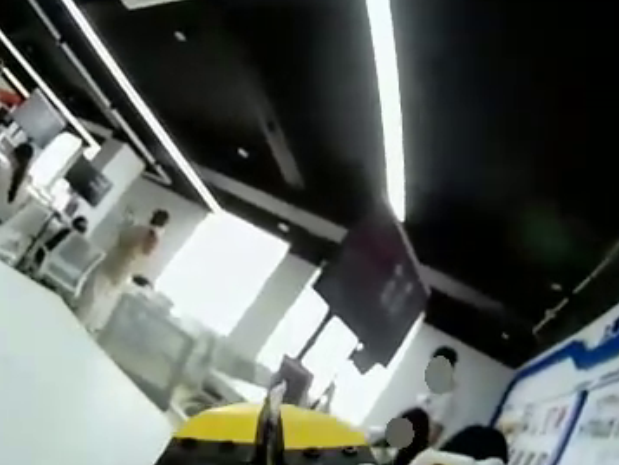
the spot at pixel (210, 170)/the spot at pixel (288, 9) farther from lens = spot at pixel (210, 170)
depth to the spot at pixel (274, 288) (feet) = 16.8
larger camera distance the spot at pixel (456, 209) or the spot at pixel (243, 288) = spot at pixel (243, 288)
deeper of the spot at pixel (543, 419) and the spot at pixel (99, 198) = spot at pixel (99, 198)
line length the spot at pixel (99, 198) to the spot at pixel (243, 288) (feet) = 8.0
